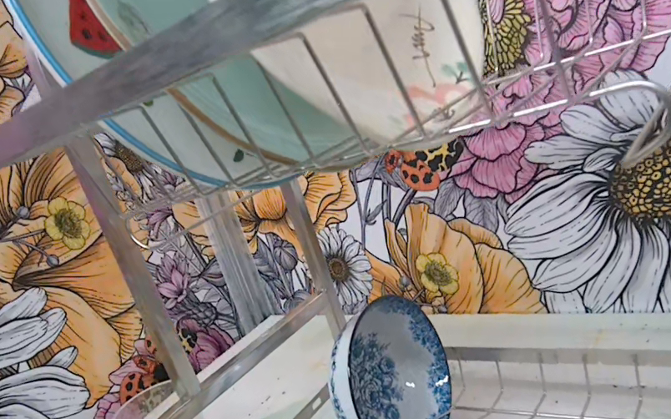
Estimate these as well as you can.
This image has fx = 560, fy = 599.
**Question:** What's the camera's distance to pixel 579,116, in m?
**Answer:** 0.580 m

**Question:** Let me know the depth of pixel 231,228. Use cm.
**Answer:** 93.3 cm

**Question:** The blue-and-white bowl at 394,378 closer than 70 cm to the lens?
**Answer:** yes

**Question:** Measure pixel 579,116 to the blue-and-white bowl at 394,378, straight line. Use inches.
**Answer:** 12.6 in

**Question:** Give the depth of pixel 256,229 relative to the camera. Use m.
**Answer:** 0.922 m

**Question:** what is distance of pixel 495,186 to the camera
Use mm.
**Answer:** 655 mm

